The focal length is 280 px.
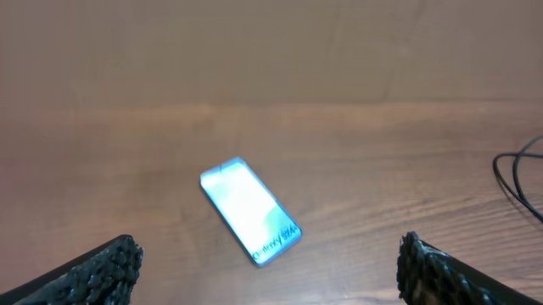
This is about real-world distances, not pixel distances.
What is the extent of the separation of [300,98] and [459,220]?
1.154 feet

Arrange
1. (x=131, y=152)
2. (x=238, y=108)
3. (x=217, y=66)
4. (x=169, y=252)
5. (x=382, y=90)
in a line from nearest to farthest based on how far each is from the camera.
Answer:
(x=169, y=252)
(x=131, y=152)
(x=217, y=66)
(x=238, y=108)
(x=382, y=90)

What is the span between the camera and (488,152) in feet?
1.618

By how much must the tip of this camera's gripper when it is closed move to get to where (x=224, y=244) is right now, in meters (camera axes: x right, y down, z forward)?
(-0.061, 0.084, 0.258)

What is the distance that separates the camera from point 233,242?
35.6cm

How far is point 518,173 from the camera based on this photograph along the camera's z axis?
46.2 cm

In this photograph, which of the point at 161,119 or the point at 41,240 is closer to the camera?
the point at 41,240

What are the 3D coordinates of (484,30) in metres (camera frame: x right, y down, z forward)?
(0.400, -0.231, 0.515)

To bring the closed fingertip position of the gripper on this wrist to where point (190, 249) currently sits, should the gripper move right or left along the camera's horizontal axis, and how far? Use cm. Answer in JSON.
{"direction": "left", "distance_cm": 10.2}

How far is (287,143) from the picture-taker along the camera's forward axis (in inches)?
19.13

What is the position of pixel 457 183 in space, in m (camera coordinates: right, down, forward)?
(0.298, 0.049, 0.439)

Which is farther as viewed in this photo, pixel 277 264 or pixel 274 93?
pixel 274 93

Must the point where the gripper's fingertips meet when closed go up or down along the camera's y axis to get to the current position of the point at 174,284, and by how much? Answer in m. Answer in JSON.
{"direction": "down", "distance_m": 0.119}

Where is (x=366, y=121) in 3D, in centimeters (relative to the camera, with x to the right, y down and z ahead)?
(18.5, -6.2, 54.0)

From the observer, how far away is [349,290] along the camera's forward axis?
12.63 inches

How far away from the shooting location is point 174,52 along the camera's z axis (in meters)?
0.483

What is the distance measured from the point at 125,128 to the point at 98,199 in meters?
0.154

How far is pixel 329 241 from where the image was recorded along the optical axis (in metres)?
0.362

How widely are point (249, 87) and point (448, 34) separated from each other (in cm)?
38.8

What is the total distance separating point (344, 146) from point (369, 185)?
0.088m

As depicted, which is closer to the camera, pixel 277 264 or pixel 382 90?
pixel 277 264

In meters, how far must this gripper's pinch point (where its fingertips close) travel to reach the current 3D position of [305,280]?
0.263

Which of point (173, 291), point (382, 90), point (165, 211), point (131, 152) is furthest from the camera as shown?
point (382, 90)

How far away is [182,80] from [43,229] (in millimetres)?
317

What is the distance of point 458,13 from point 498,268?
42.2cm

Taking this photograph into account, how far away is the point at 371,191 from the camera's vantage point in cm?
42.2

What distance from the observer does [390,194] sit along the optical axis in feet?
1.374
